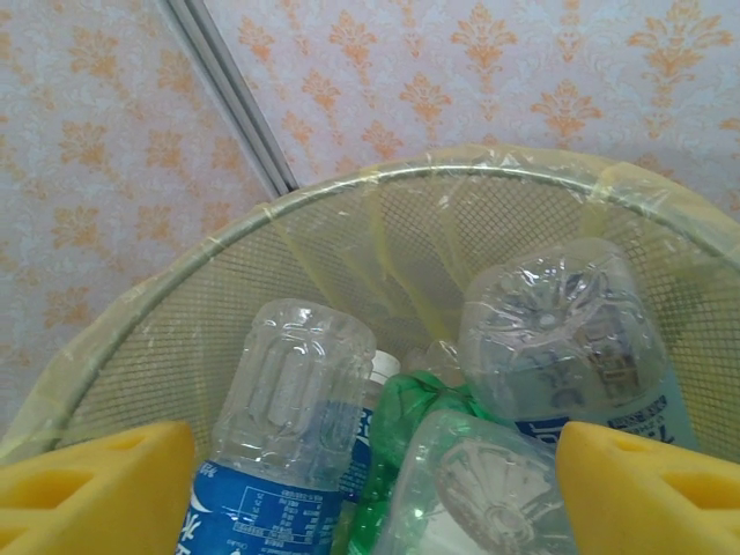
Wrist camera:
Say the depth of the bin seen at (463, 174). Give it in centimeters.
The bin seen at (463, 174) sits about 21.3cm away.
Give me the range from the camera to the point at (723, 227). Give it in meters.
I'd estimate 0.163m.
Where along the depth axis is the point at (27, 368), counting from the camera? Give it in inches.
The camera is 20.0in from the point at (27, 368).
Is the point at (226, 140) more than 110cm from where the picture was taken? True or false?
false
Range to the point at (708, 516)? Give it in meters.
Roughly 0.059m from the viewpoint.
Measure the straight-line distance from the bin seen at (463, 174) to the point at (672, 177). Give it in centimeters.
Somewhere around 27.6cm.
